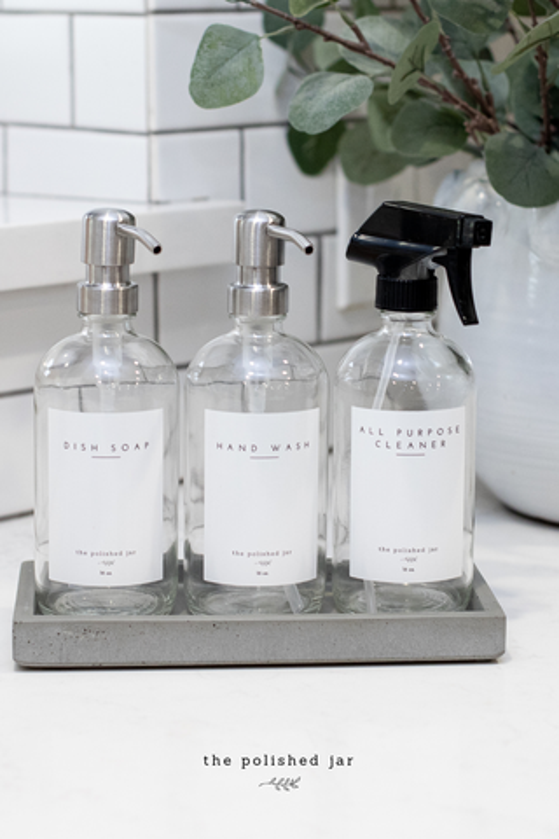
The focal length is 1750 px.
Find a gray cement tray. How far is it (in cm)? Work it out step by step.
Pixel: (255, 637)
Endpoints: (14, 637), (503, 633)
Apparent size = √((503 − 14)² + (637 − 633)²) = 489 px
Actual size ≈ 27.1 cm
Distance from the camera = focal length × actual size ÷ apparent size = 1750 × 27.1 ÷ 489 = 97.0 cm
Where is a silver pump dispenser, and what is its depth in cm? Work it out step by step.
Pixel: (110, 261)
Endpoints: (105, 313), (116, 210)
Apparent size = √((116 − 105)² + (313 − 210)²) = 104 px
Actual size ≈ 5.6 cm
Distance from the camera = focal length × actual size ÷ apparent size = 1750 × 5.6 ÷ 104 = 94.2 cm
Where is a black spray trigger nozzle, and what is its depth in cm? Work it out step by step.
Pixel: (420, 254)
Endpoints: (350, 242), (470, 264)
Apparent size = √((470 − 350)² + (264 − 242)²) = 122 px
Actual size ≈ 6.7 cm
Distance from the camera = focal length × actual size ÷ apparent size = 1750 × 6.7 ÷ 122 = 96.1 cm
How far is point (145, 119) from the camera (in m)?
1.291
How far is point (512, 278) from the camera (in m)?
1.171
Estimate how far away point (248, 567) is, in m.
0.974
